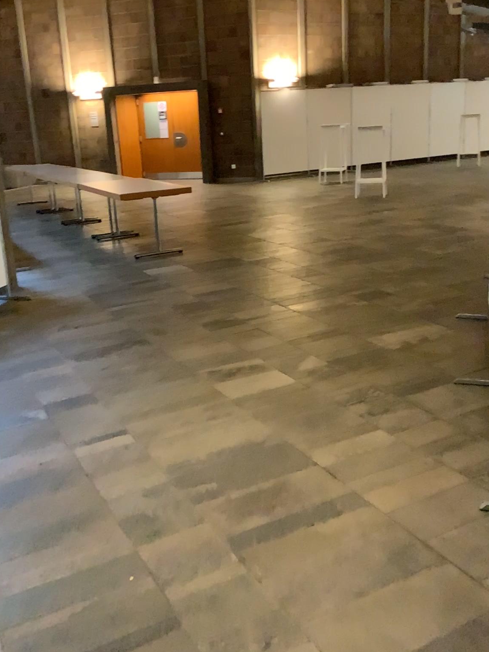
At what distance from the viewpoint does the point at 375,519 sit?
8.50 feet

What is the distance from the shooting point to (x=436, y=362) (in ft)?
13.2

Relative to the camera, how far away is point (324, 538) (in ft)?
8.18

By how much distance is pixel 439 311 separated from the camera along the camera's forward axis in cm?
491

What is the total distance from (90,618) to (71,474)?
942 mm

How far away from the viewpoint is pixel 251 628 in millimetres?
2095

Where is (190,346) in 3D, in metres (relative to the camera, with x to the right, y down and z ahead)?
(-0.36, 0.14, 4.55)

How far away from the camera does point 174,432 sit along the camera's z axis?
3364mm

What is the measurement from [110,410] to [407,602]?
1.96 meters

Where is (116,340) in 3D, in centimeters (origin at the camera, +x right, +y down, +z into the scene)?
(-89, 10, 474)

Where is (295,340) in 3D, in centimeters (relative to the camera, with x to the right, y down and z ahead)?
(34, 9, 457)

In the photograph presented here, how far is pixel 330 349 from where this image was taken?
172 inches

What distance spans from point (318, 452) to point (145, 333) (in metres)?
2.09

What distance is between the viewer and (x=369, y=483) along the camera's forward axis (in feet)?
9.26

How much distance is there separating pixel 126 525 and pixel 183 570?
364 millimetres

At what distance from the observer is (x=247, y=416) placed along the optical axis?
3504 mm
